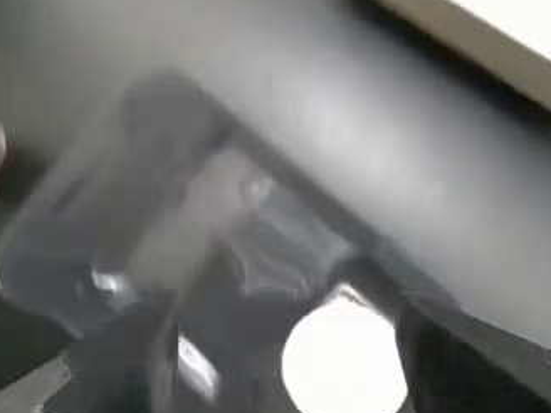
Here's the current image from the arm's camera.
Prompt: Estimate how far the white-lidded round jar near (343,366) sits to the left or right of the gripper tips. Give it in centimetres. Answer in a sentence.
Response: The side-to-side move that centers the gripper on the white-lidded round jar near (343,366) is 2.6 cm to the right.

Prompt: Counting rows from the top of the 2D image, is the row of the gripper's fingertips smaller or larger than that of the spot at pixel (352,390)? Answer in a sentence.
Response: The row number is smaller for the gripper's fingertips.

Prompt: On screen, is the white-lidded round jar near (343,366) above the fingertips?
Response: No.

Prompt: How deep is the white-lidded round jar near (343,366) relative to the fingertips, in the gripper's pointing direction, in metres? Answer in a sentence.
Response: The approach depth from the fingertips to the white-lidded round jar near (343,366) is about 0.061 m.

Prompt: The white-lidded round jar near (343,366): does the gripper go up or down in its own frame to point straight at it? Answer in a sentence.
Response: To aim directly at the white-lidded round jar near (343,366), the end effector must shift, in its own frame, down.

